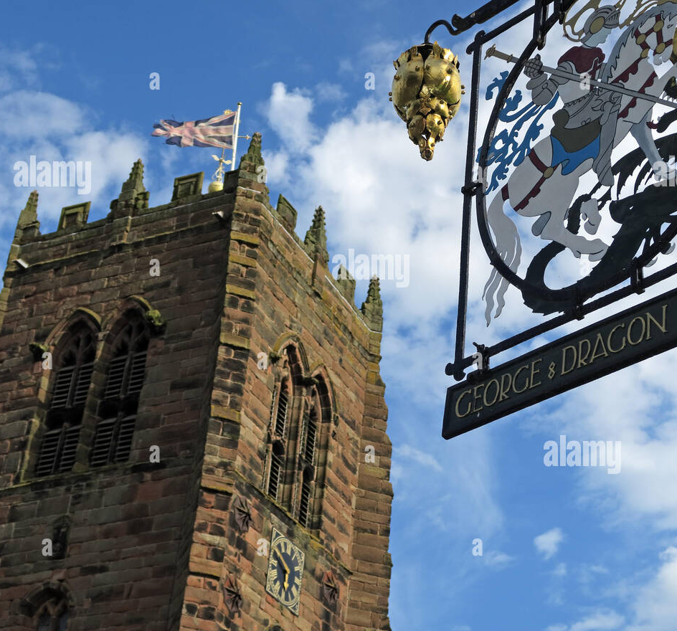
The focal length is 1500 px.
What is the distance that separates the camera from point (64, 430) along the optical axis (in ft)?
116

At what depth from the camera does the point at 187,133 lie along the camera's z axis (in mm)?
41806

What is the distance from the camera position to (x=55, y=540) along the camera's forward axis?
33.0 meters

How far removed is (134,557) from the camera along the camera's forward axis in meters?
31.8

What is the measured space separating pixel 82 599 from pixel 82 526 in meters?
1.76

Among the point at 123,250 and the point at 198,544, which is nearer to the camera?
the point at 198,544

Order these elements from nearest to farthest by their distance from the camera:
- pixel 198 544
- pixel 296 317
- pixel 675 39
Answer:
pixel 675 39 < pixel 198 544 < pixel 296 317

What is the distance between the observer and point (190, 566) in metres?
30.2

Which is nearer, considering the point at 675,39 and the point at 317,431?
the point at 675,39

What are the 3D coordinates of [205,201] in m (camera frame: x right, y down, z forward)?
(-3.34, -2.88, 37.68)

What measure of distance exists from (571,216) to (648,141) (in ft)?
1.92

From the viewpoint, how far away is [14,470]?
35.0 m

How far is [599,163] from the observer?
811cm

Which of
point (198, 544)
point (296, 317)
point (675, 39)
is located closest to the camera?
point (675, 39)

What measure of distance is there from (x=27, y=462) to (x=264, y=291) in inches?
268

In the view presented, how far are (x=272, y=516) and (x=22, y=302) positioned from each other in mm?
9878

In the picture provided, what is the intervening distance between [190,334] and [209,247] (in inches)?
99.4

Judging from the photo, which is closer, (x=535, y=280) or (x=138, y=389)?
(x=535, y=280)

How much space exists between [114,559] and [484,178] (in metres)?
24.6

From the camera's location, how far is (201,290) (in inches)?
1407

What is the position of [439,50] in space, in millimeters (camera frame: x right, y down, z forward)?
(624, -1641, 9240)

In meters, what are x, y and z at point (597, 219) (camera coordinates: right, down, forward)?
(1.39, -0.51, 7.99)

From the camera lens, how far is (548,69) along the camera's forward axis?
8.70 meters
